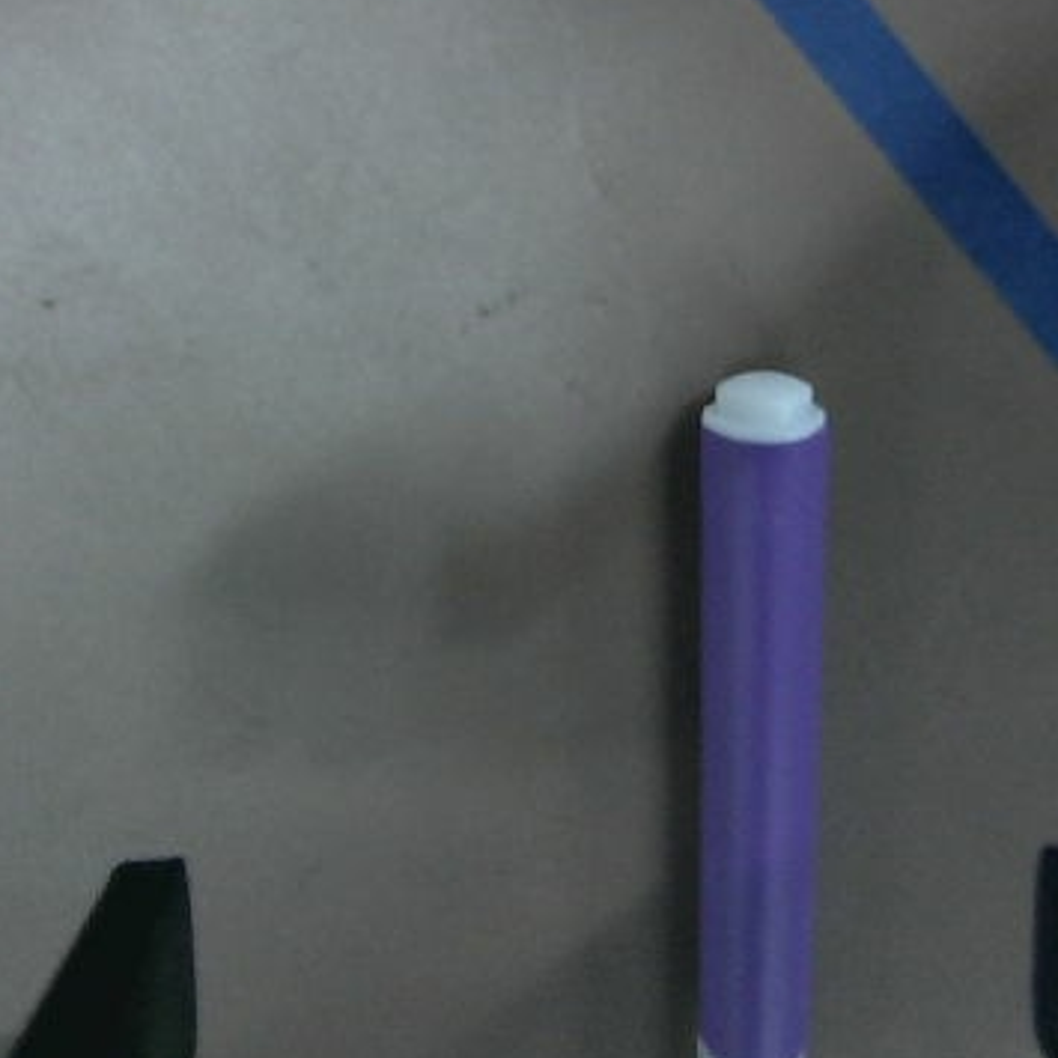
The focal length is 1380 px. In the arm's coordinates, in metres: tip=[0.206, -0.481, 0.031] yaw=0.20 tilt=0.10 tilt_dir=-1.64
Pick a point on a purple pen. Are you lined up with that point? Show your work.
Purple pen: pixel (764, 427)
Going straight down, the gripper lands at: (593, 735)
Gap right in the picture ≈ 0.022 m
Gap up in the picture ≈ 0.048 m
Picture right, in the arm's axes = (cos(yaw), sin(yaw)) = (cos(0.20), sin(0.20)) = (0.980, 0.199)
Picture up, in the arm's axes = (-sin(yaw), cos(yaw)) = (-0.199, 0.980)
Move = gap right · picture right + gap up · picture up = 0.022 · (0.980, 0.199) + 0.048 · (-0.199, 0.980) = (0.012, 0.051) m
Target = tip + move = (0.206, -0.481) + (0.012, 0.051) = (0.218, -0.430) m
Length of the move = √(0.012² + 0.051²) = 0.052 m
Lined up (within 0.02 m)? 0.052 ≥ 0.02, so no
